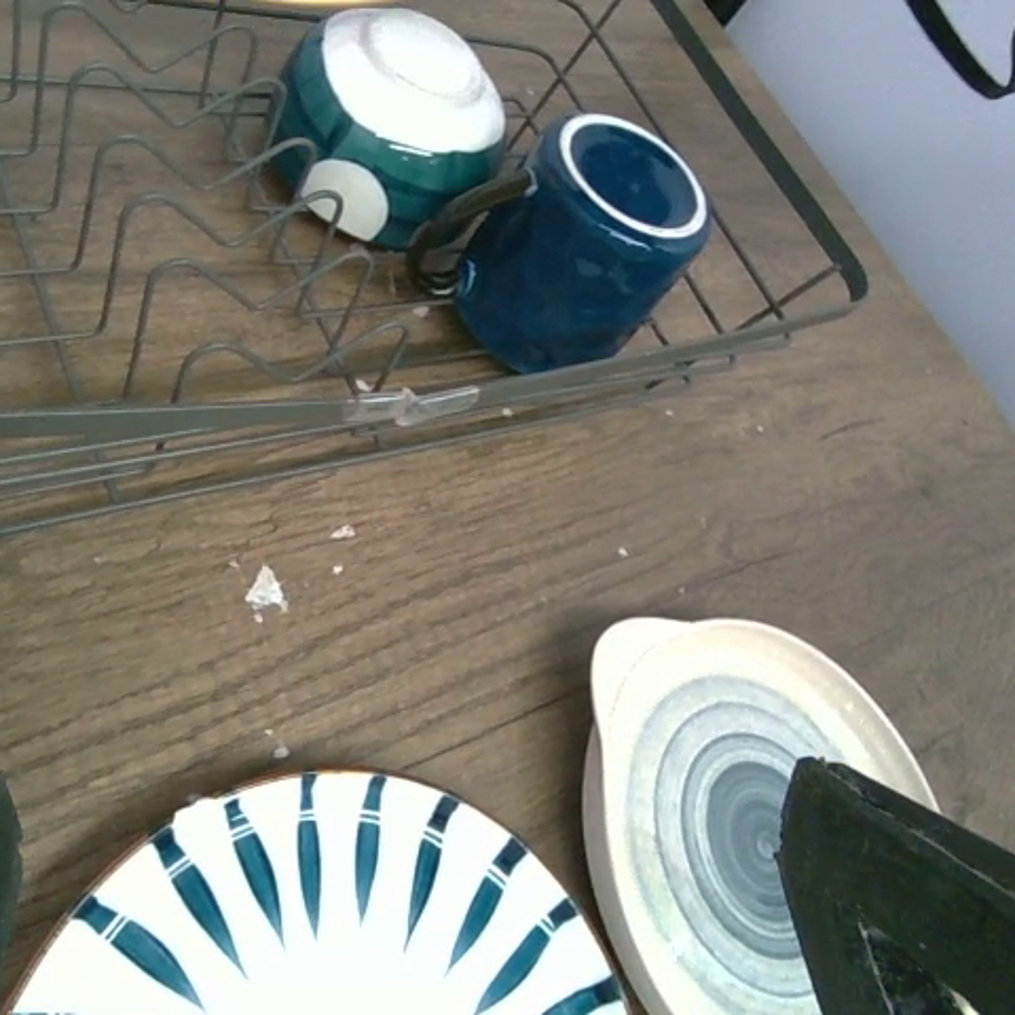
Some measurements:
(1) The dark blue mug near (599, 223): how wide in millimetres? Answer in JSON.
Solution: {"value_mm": 114}
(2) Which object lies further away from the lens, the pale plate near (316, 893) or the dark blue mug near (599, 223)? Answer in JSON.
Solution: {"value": "dark blue mug"}
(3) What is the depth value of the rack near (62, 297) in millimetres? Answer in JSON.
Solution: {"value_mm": 326}
